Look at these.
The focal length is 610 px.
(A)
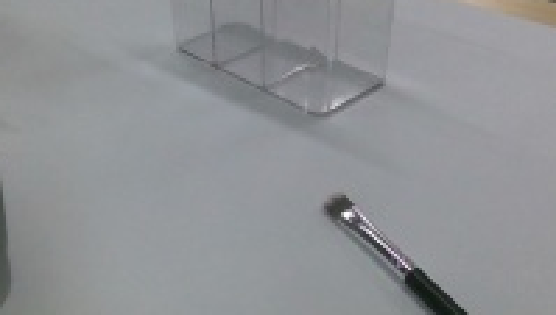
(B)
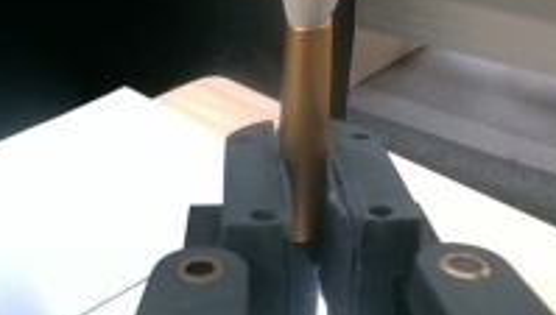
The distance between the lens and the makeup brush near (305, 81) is 9 cm.
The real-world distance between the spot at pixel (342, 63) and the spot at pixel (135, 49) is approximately 47 cm.
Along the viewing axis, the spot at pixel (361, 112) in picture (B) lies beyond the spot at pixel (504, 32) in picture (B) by 38 cm.
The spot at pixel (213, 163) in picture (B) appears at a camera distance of 45 cm.
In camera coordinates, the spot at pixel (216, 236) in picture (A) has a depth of 24 cm.
